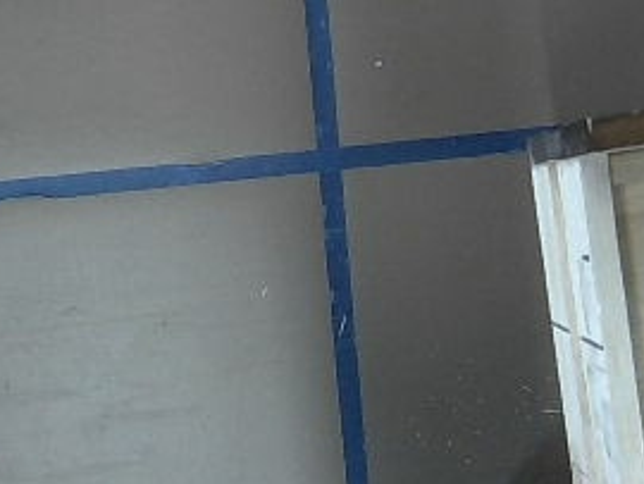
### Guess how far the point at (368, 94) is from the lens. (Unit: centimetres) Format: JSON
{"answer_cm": 47.7}

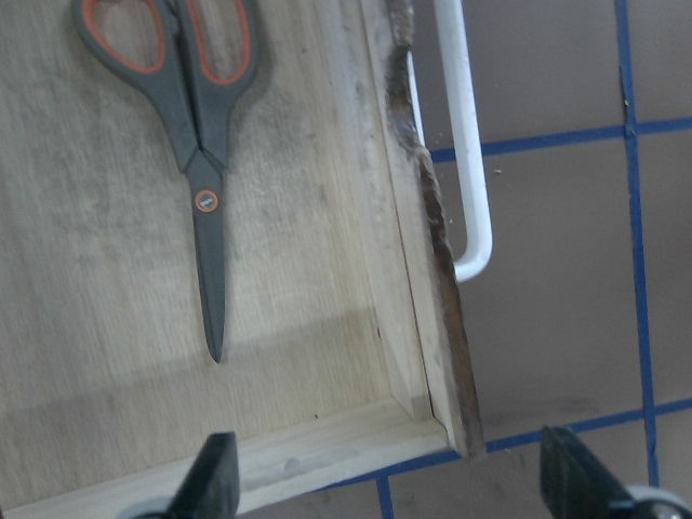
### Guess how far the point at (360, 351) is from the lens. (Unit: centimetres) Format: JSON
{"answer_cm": 26.9}

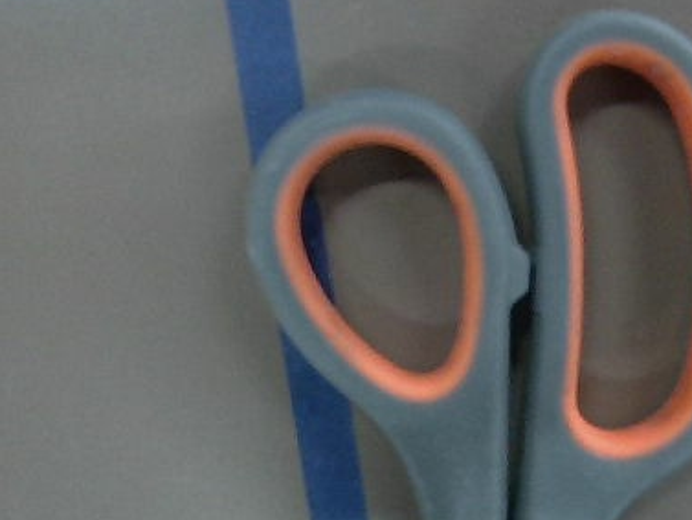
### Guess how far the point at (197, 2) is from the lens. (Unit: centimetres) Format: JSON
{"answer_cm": 14.1}

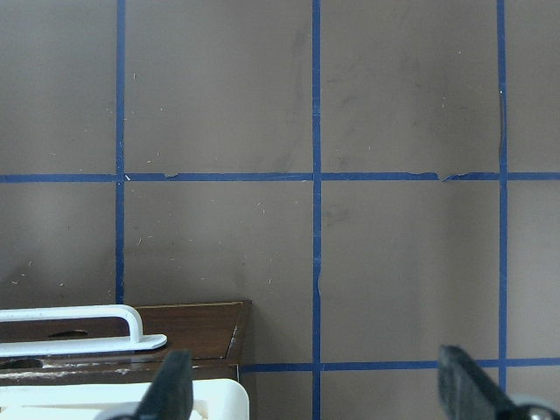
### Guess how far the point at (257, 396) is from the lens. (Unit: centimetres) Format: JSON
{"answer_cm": 50.5}

